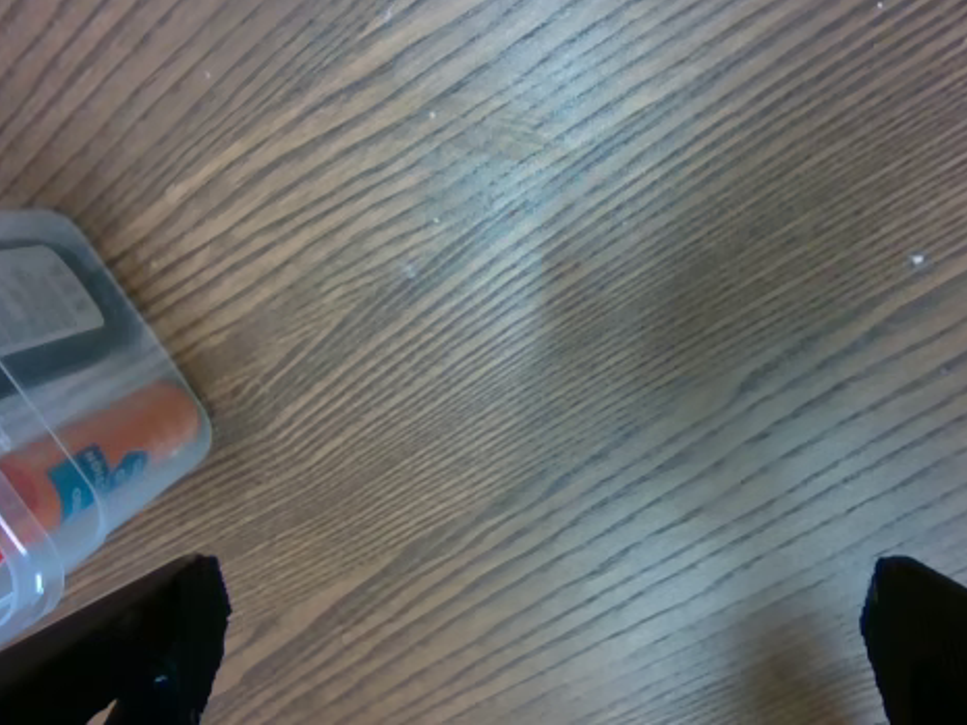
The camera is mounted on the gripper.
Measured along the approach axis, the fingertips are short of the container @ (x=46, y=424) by 0.098 m.
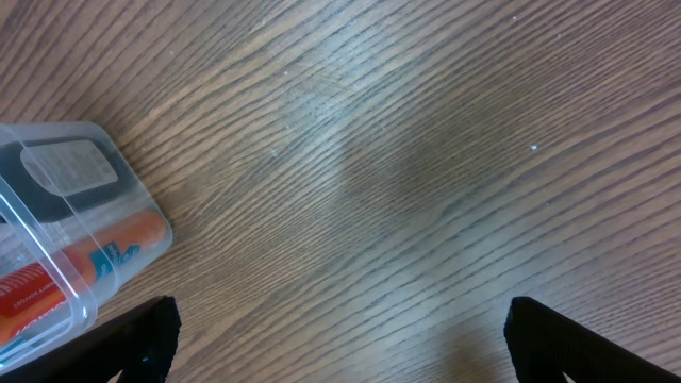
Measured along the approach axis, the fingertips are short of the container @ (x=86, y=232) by 0.096 m.
